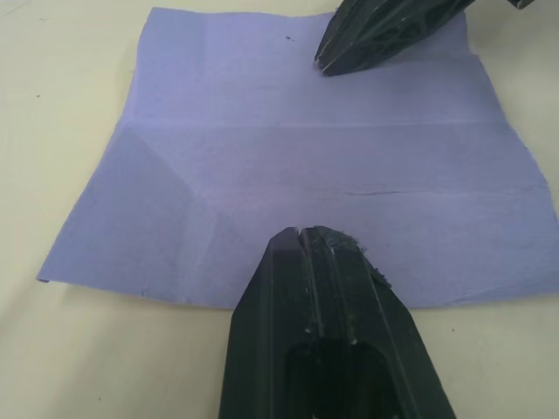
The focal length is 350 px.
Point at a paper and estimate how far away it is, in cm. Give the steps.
Location: (238, 146)
Opposite edges: (104, 155), (536, 166)
Span in the image = √((536 - 104)² + (166 - 155)²) = 432 px
Real span ≈ 14.0 cm
Depth = focal length × real span / span in the image = 350 × 14.0 / 432 = 11.3 cm
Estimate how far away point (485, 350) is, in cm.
8.9
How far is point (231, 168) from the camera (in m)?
0.112
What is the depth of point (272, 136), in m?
0.119
